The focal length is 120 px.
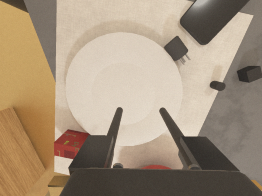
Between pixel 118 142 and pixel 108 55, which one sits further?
pixel 118 142

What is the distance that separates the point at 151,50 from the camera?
0.738 ft

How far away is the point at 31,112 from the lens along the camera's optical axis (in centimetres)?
117.7

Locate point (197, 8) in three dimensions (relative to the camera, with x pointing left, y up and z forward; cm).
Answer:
(-11.8, 15.8, 20.5)

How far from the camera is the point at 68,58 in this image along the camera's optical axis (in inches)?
10.00

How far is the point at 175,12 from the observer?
21.6 centimetres

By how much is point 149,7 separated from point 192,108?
0.752ft

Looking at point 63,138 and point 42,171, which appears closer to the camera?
point 63,138

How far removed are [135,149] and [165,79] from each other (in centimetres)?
20.1

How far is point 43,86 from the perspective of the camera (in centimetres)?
108.3

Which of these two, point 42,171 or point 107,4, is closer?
point 107,4

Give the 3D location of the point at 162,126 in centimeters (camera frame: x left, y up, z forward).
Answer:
(-7.4, -6.8, 27.2)

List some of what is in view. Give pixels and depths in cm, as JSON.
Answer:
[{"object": "charger", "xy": [177, 50], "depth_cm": 20.7}, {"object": "cap", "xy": [217, 85], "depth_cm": 22.7}, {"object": "cube", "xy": [249, 73], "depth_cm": 21.7}, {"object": "box", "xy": [69, 143], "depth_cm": 26.1}, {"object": "plate", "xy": [125, 85], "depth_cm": 25.9}]

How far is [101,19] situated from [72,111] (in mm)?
210

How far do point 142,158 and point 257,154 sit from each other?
0.292 m

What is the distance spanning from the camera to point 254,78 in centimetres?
21.9

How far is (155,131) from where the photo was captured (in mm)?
277

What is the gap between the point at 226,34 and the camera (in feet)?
0.721
